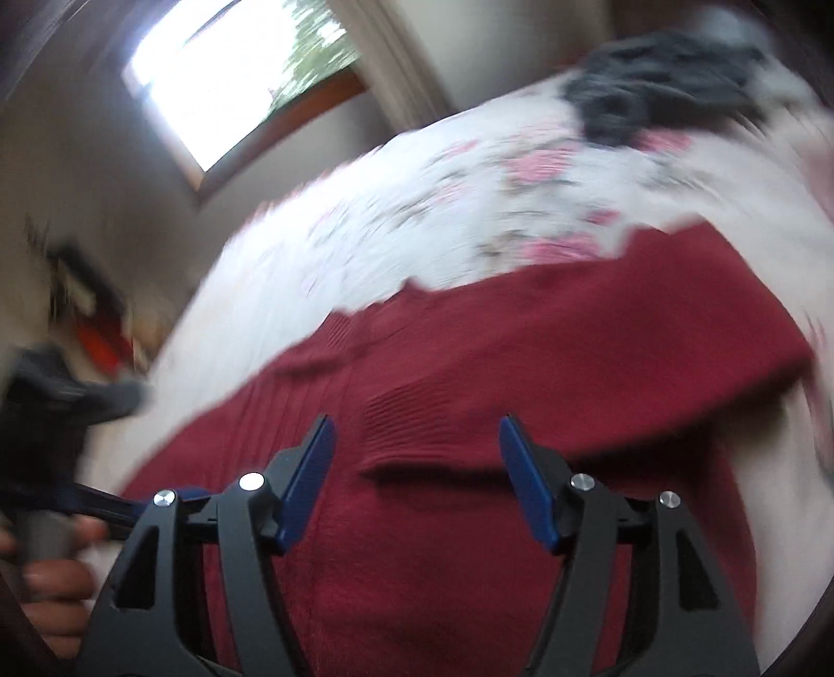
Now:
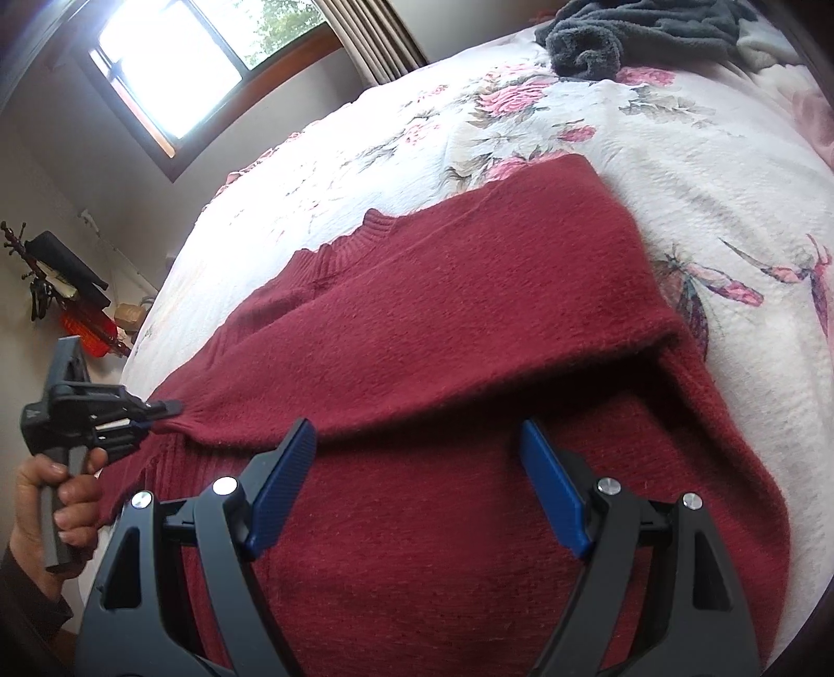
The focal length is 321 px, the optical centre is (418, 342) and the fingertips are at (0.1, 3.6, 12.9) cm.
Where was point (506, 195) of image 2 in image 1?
[538, 281]
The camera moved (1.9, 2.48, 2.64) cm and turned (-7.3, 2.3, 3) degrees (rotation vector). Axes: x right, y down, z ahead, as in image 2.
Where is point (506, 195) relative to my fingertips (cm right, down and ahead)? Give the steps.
Match in image 1: (538, 281)
Lens distortion: too large to triangulate
Depth by eye ~ 19.5 cm
Right of the camera ~ 5.9 cm
Down from the camera ~ -9.9 cm
From the fingertips = (right, down, depth) - fingertips = (5.9, -9.9, 19.5) - (0.1, 3.6, 12.9) = (5.8, -13.5, 6.6) cm
Between the fingers? no
